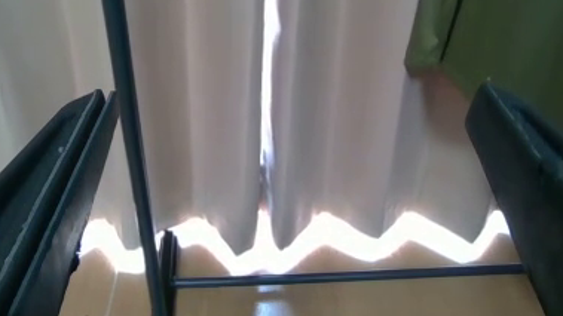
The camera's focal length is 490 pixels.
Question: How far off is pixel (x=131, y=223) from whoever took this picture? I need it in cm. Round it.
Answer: 91

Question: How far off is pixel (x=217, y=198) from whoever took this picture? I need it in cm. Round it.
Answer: 92

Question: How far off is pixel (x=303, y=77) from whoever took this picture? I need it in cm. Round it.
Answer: 77

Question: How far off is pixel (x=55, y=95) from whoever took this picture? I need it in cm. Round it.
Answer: 77

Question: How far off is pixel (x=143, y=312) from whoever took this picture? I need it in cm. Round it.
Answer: 85

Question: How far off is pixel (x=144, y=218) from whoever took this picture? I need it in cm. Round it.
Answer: 71

